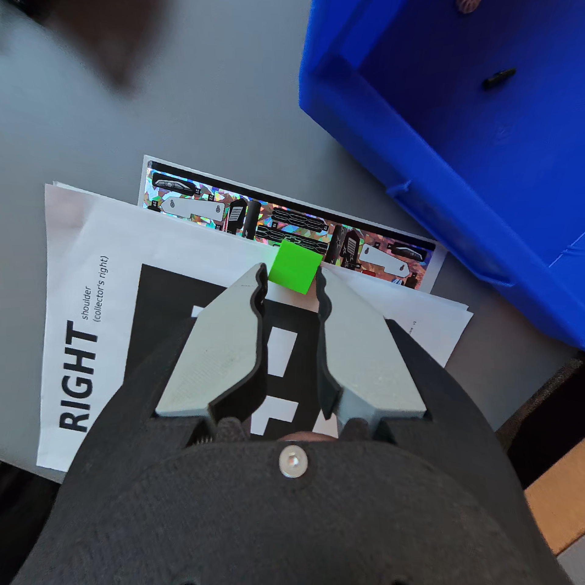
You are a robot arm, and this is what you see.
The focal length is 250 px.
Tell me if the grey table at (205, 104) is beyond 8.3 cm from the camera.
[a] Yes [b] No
[a]
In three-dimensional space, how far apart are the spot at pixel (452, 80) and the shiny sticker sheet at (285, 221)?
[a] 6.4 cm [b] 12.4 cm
[b]
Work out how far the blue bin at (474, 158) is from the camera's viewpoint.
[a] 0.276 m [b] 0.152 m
[b]
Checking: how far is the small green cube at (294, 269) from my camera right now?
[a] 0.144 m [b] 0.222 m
[a]
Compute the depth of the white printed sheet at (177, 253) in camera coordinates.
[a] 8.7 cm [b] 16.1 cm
[b]
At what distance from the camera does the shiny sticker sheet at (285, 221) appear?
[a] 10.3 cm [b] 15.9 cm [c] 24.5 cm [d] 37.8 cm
[b]
